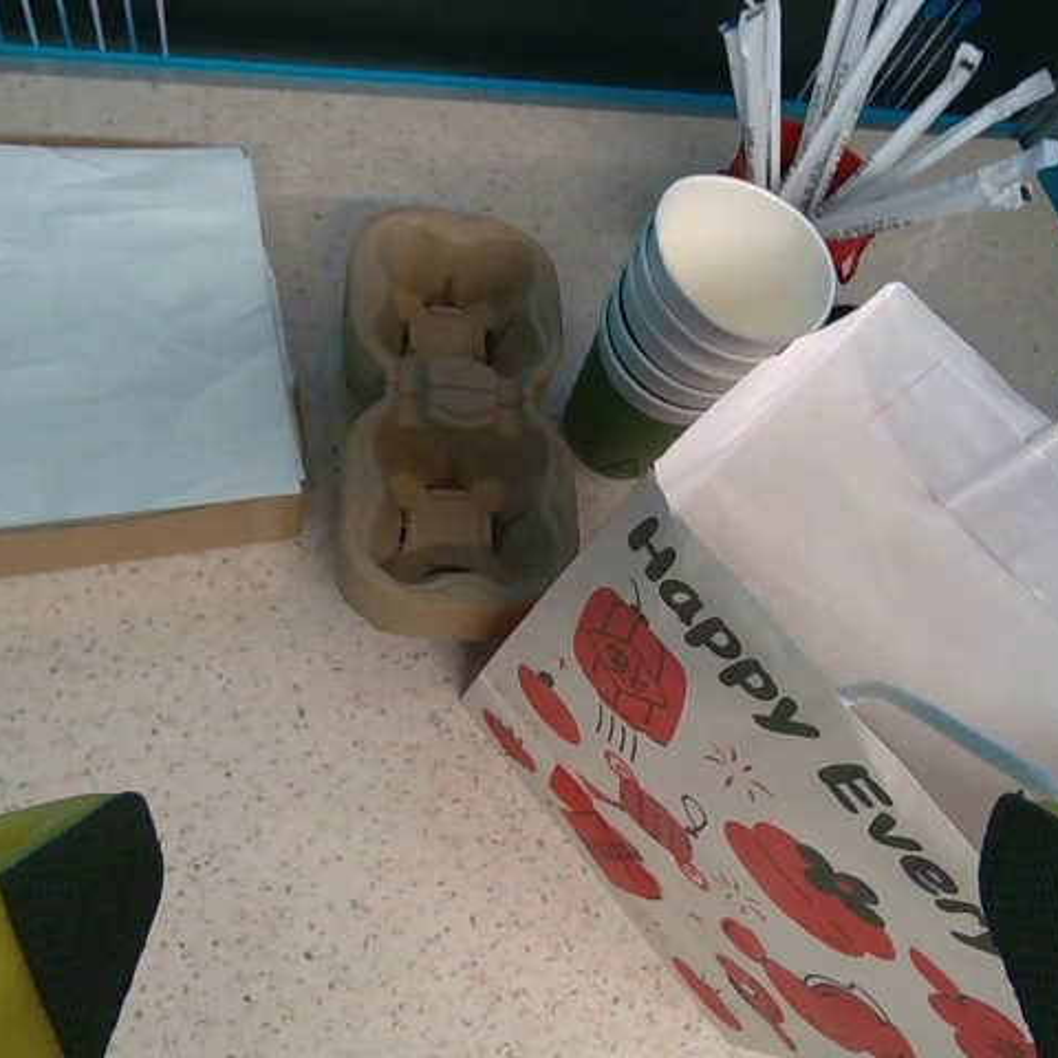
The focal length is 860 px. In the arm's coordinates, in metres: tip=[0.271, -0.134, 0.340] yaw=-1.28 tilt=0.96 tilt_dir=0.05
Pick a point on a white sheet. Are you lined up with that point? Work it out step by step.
White sheet: pixel (69, 342)
Going straight down, the gripper lands at: (327, 914)
Gap right in the picture ≈ -0.146 m
Gap up in the picture ≈ 0.231 m
Picture right, in the arm's axes = (cos(yaw), sin(yaw)) = (cos(-1.28), sin(-1.28)) = (0.287, -0.958)
Picture up, in the arm's axes = (-sin(yaw), cos(yaw)) = (0.958, 0.287)
Move = gap right * picture right + gap up * picture up = -0.146 * (0.287, -0.958) + 0.231 * (0.958, 0.287) = (0.179, 0.206) m
Target = tip + move = (0.271, -0.134) + (0.179, 0.206) = (0.450, 0.072) m
Length of the move = sqrt(0.179^2 + 0.206^2) = 0.273 m
Lined up (within 0.02 m)? 0.273 >= 0.02, so no
